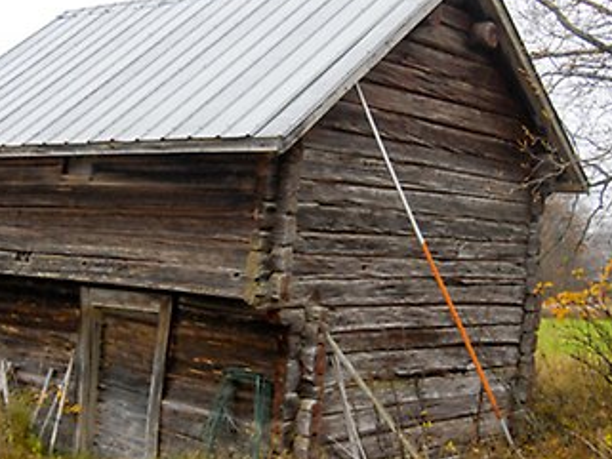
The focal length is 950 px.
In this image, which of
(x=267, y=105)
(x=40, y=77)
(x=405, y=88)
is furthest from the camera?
(x=40, y=77)

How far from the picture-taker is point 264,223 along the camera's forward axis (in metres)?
9.08

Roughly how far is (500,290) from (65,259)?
5.55 m

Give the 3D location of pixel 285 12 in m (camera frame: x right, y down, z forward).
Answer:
(-0.26, -2.62, 11.62)

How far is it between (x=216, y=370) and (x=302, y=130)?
306 cm

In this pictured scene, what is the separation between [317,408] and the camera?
9.51m

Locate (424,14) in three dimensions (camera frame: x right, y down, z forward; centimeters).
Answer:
(122, -224, 1014)

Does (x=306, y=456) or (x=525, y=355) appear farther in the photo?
(x=525, y=355)

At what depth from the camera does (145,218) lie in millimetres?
10102

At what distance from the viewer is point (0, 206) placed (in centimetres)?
1170

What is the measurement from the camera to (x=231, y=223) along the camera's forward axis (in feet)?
30.7

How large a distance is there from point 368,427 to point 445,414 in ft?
4.89

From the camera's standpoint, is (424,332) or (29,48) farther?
(29,48)

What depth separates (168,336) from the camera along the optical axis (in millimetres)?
10644

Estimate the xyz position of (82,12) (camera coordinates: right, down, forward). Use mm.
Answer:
(-3570, -3476, 15108)

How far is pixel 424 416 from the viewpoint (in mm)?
11141

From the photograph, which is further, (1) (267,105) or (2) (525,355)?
(2) (525,355)

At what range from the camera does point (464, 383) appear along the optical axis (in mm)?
11827

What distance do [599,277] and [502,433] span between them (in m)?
2.42

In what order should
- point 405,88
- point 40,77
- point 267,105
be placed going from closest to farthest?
1. point 267,105
2. point 405,88
3. point 40,77

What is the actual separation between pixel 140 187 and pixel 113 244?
73 cm

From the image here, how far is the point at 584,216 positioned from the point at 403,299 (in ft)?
17.2

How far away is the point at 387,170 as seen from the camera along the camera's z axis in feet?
34.6
